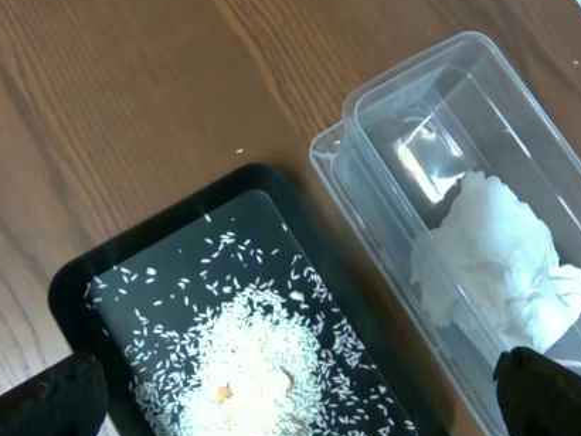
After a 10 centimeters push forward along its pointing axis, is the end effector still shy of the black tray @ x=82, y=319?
Yes.
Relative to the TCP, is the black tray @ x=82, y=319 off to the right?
No.
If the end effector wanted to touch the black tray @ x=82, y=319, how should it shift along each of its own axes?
Left by 16.1 centimeters, down by 15.1 centimeters and forward by 20.2 centimeters.
